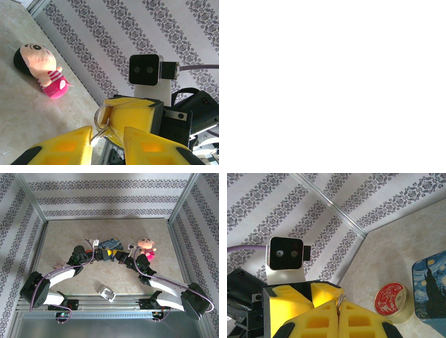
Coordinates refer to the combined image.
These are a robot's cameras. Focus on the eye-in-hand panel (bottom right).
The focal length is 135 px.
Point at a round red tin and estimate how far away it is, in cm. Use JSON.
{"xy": [394, 302], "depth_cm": 32.1}
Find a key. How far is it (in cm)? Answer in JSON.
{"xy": [339, 304], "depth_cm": 8.4}
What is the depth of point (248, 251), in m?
0.632
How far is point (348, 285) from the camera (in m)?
0.643
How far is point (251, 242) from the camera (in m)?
0.643
